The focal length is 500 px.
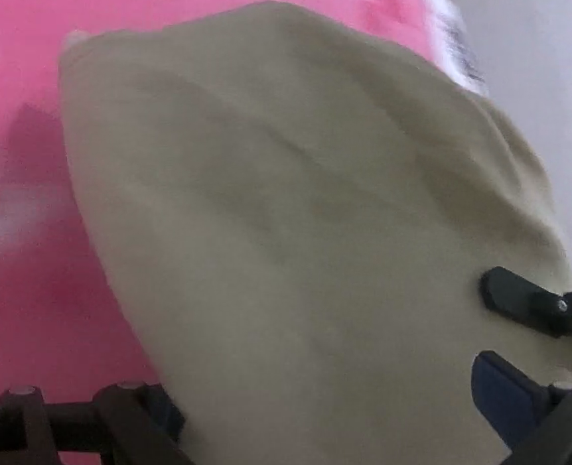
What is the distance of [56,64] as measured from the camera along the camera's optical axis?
0.215 meters

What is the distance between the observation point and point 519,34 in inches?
49.45

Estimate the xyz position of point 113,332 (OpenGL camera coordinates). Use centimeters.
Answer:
(-7.8, -4.4, -21.0)

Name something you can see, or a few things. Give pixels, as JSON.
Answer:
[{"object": "beige garment", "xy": [304, 222]}]

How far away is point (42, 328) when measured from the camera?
186 mm

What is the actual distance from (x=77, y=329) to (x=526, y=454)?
0.184m

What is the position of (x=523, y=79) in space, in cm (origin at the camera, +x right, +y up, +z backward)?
(67.8, 45.0, -126.0)

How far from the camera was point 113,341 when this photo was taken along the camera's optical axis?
20.9 centimetres

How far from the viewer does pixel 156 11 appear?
0.883ft

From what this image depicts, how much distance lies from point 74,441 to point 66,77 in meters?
0.113

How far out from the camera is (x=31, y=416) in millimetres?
82

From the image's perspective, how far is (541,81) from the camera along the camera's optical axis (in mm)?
1224

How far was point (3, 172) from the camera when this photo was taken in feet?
0.613

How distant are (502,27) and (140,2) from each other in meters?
1.351
